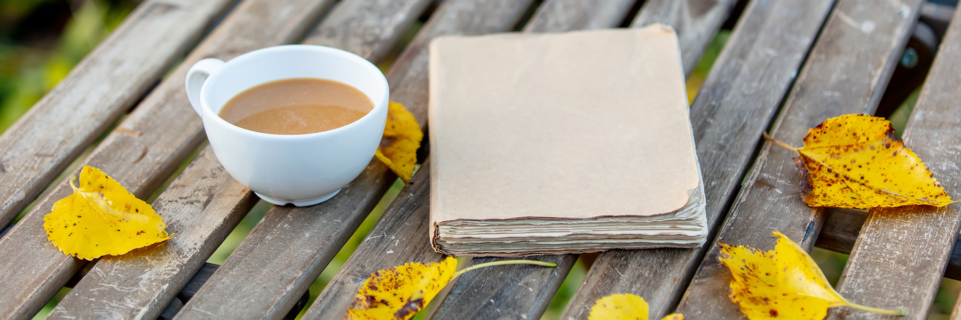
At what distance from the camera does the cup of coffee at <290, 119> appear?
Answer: 42.9 cm.
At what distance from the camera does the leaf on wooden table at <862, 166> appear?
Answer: 44.7 cm.
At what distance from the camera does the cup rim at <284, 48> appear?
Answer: 45.6 cm.
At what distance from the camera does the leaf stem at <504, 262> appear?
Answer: 42.5 cm.
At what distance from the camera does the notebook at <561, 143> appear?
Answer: 45.3 cm.
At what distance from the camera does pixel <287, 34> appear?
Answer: 58.7 cm.
